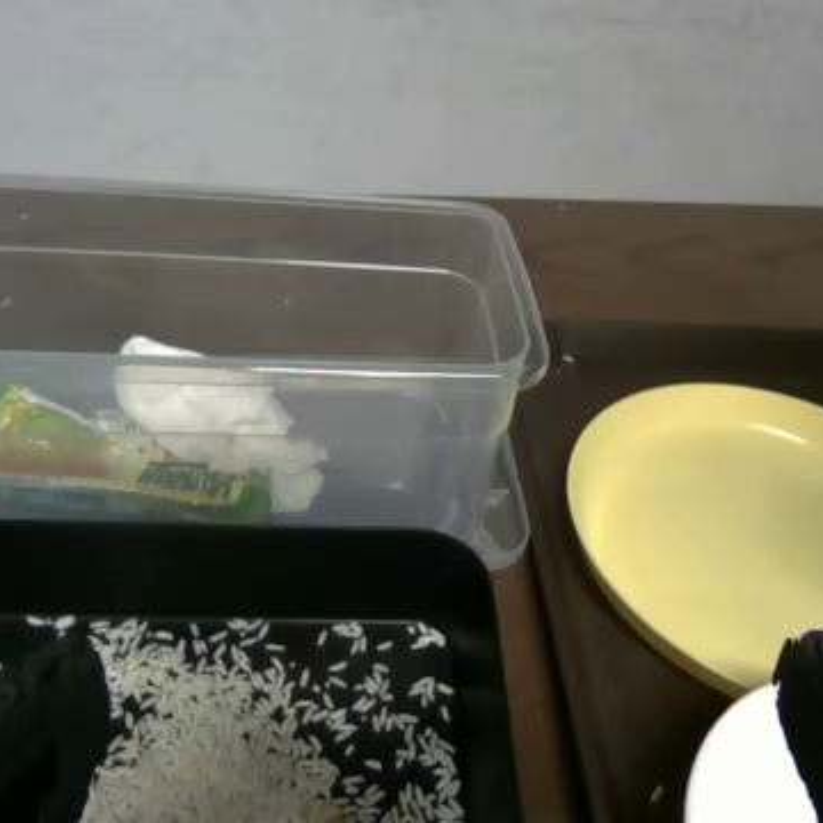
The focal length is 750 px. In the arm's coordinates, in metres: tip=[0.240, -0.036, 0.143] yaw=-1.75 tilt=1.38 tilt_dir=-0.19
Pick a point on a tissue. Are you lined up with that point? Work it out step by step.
Tissue: pixel (206, 403)
Spot straight below the gripper: below the image
Error right in the image ≈ -0.069 m
Error up in the image ≈ 0.137 m
Image right, in the arm's axes = (cos(yaw), sin(yaw)) = (cos(-1.75), sin(-1.75)) = (-0.178, -0.984)
Image up, in the arm's axes = (-sin(yaw), cos(yaw)) = (0.984, -0.178)
Move = error right · image right + error up · image up = -0.069 · (-0.178, -0.984) + 0.137 · (0.984, -0.178) = (0.147, 0.044) m
New position = tip + move = (0.240, -0.036) + (0.147, 0.044) = (0.387, 0.008) m
Distance to move = √(0.147² + 0.044²) = 0.153 m
Lined up (within 0.02 m)? 0.153 ≥ 0.02, so no
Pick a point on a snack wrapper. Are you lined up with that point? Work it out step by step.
Snack wrapper: pixel (81, 449)
Spot straight below the gripper: below the image
Error right in the image ≈ -0.113 m
Error up in the image ≈ 0.135 m
Image right, in the arm's axes = (cos(yaw), sin(yaw)) = (cos(-1.75), sin(-1.75)) = (-0.178, -0.984)
Image up, in the arm's axes = (-sin(yaw), cos(yaw)) = (0.984, -0.178)
Move = error right · image right + error up · image up = -0.113 · (-0.178, -0.984) + 0.135 · (0.984, -0.178) = (0.153, 0.087) m
New position = tip + move = (0.240, -0.036) + (0.153, 0.087) = (0.393, 0.051) m
Distance to move = √(0.153² + 0.087²) = 0.176 m
Lined up (within 0.02 m)? 0.176 ≥ 0.02, so no
